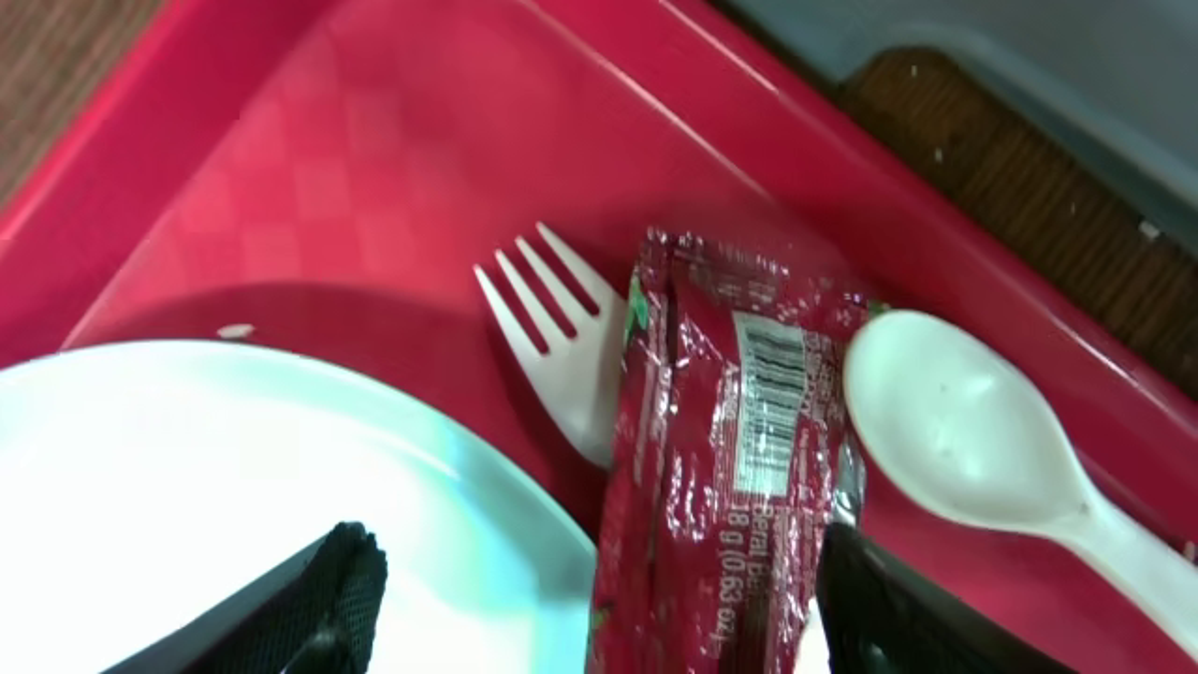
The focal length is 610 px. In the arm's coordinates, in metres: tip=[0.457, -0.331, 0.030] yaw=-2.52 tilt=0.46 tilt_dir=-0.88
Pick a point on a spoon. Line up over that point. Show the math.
Spoon: pixel (959, 427)
Going straight down, the gripper lands at: (594, 546)
Offset right in the image: about 0.068 m
Offset up in the image: about 0.018 m
Image right, in the arm's axes = (cos(yaw), sin(yaw)) = (cos(-2.52), sin(-2.52)) = (-0.813, -0.582)
Image up, in the arm's axes = (-sin(yaw), cos(yaw)) = (0.582, -0.813)
Move = offset right * image right + offset up * image up = 0.068 * (-0.813, -0.582) + 0.018 * (0.582, -0.813) = (-0.045, -0.054) m
Target = tip + move = (0.457, -0.331) + (-0.045, -0.054) = (0.412, -0.385) m
Distance to move = sqrt((-0.045)^2 + (-0.054)^2) = 0.070 m
Lined up to begin with (within 0.02 m)? 0.070 >= 0.02, so no
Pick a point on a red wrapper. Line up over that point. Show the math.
Red wrapper: pixel (734, 431)
Going straight down, the gripper lands at: (594, 546)
Offset right in the image: about 0.022 m
Offset up in the image: about 0.019 m
Image right, in the arm's axes = (cos(yaw), sin(yaw)) = (cos(-2.52), sin(-2.52)) = (-0.813, -0.582)
Image up, in the arm's axes = (-sin(yaw), cos(yaw)) = (0.582, -0.813)
Move = offset right * image right + offset up * image up = 0.022 * (-0.813, -0.582) + 0.019 * (0.582, -0.813) = (-0.007, -0.028) m
Target = tip + move = (0.457, -0.331) + (-0.007, -0.028) = (0.450, -0.359) m
Distance to move = sqrt((-0.007)^2 + (-0.028)^2) = 0.029 m
Lined up to begin with (within 0.02 m)? 0.029 >= 0.02, so no
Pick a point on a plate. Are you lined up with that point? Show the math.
Plate: pixel (193, 448)
Going straight down, the gripper lands at: (594, 546)
Offset right in the image: about -0.077 m
Offset up in the image: about 0.012 m
Image right, in the arm's axes = (cos(yaw), sin(yaw)) = (cos(-2.52), sin(-2.52)) = (-0.813, -0.582)
Image up, in the arm's axes = (-sin(yaw), cos(yaw)) = (0.582, -0.813)
Move = offset right * image right + offset up * image up = -0.077 * (-0.813, -0.582) + 0.012 * (0.582, -0.813) = (0.070, 0.035) m
Target = tip + move = (0.457, -0.331) + (0.070, 0.035) = (0.527, -0.296) m
Distance to move = sqrt(0.070^2 + 0.035^2) = 0.078 m
Lined up (within 0.02 m)? 0.078 >= 0.02, so no
